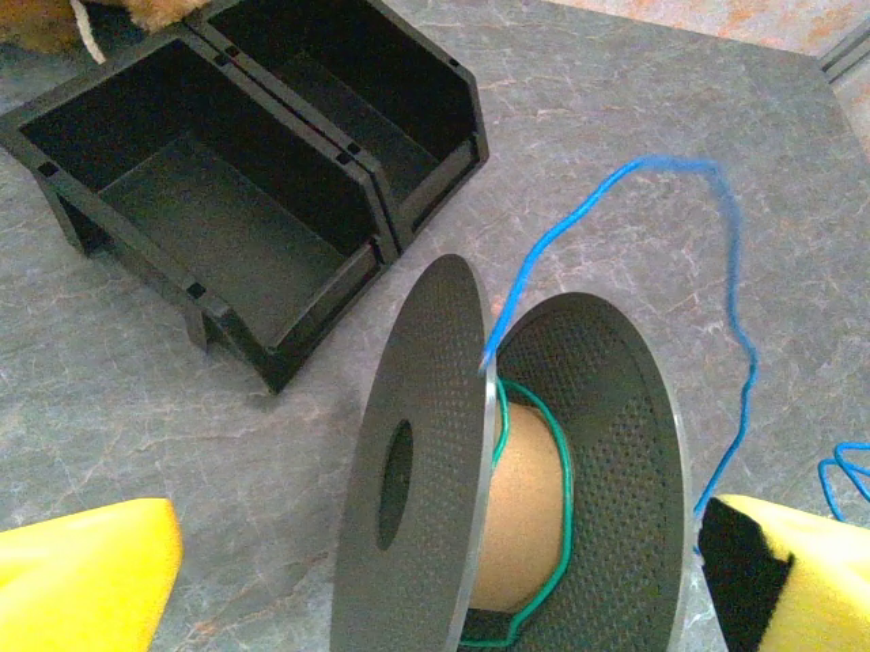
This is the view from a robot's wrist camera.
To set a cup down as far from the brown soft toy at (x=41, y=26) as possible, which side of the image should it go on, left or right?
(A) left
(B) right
B
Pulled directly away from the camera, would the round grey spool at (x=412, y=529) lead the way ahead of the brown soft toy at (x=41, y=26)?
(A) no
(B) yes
A
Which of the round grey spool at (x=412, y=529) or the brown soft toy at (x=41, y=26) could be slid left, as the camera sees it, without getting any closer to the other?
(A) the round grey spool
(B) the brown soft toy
B
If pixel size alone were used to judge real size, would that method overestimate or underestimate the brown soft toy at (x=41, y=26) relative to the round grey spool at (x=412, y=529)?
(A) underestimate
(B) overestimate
A
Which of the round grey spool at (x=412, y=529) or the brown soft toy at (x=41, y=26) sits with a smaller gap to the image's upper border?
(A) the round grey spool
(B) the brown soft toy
B
